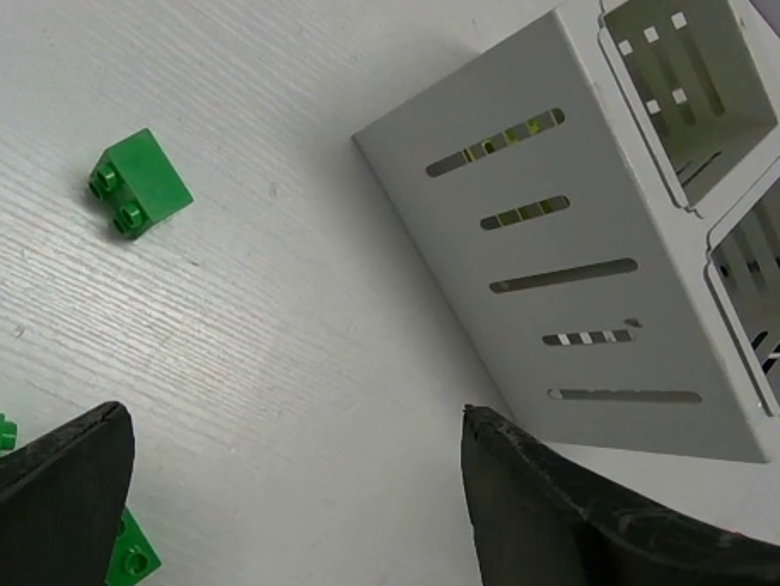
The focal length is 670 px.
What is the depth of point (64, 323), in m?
0.259
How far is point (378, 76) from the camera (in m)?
0.337
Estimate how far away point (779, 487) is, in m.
0.486
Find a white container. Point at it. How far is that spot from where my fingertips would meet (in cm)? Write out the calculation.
Where the fingertips would meet: pixel (294, 420), depth ≈ 14.9 cm
White container: pixel (606, 193), depth ≈ 23.9 cm
Forward = object depth − fingertip depth = 23.9 − 14.9 = 9.0 cm
Right of the fingertips ≈ 10.9 cm
Down from the fingertips ≈ -7.1 cm
Straight-line distance = √(forward² + right² + down²) = √(9.0² + 10.9² + (-7.1)²) = 15.8 cm
